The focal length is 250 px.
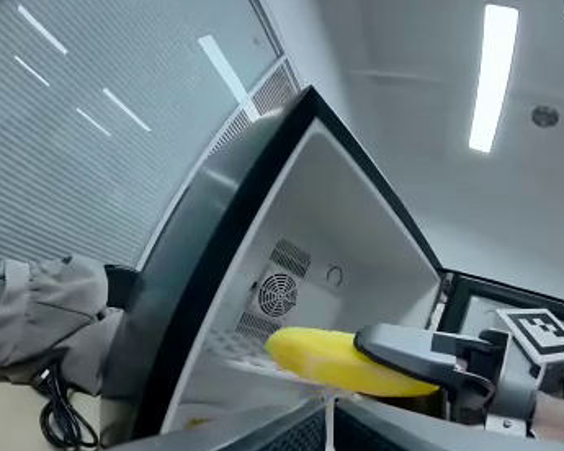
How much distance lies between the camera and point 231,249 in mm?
183

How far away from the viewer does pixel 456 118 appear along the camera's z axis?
212.7cm

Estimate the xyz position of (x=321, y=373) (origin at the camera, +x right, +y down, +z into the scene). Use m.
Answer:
(0.028, 0.116, 0.169)

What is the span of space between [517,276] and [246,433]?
119.10 inches

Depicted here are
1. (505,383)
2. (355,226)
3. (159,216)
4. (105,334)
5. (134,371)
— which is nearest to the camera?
(505,383)

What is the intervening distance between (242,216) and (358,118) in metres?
2.738

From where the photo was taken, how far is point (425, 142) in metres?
2.649

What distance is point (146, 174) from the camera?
3.570 ft

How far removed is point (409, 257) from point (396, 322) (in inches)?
5.58

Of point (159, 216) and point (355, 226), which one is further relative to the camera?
point (159, 216)

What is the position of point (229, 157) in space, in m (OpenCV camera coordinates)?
(-0.059, -0.076, 0.283)

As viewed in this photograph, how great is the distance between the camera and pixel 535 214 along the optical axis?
1.966 meters

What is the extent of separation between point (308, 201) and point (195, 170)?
1.083 m

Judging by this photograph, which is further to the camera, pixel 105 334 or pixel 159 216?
pixel 159 216

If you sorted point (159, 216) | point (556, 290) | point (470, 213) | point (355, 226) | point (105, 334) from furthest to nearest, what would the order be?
point (470, 213)
point (556, 290)
point (159, 216)
point (105, 334)
point (355, 226)

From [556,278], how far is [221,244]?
10.429ft

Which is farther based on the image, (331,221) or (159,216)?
(159,216)

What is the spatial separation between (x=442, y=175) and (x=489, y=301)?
309.3 centimetres

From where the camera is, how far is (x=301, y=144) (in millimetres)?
215

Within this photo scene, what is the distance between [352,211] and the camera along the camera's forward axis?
324 mm

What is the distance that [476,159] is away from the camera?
92.26 inches

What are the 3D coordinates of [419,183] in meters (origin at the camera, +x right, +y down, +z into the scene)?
(1.769, -0.607, 2.954)

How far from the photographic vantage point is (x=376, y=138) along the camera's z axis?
115.77 inches
